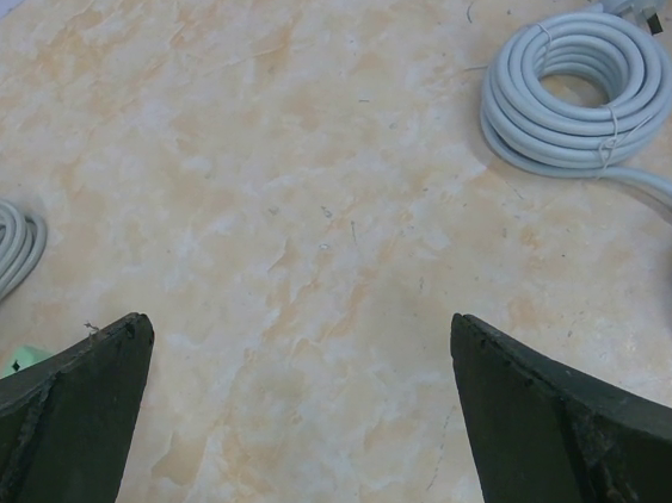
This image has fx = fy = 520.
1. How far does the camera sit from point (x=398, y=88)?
381 mm
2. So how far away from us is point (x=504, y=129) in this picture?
325 mm
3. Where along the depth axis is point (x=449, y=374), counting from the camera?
310 mm
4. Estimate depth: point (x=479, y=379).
128 mm
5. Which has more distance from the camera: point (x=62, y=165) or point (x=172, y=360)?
point (x=62, y=165)
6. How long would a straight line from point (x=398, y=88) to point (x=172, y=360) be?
251 mm
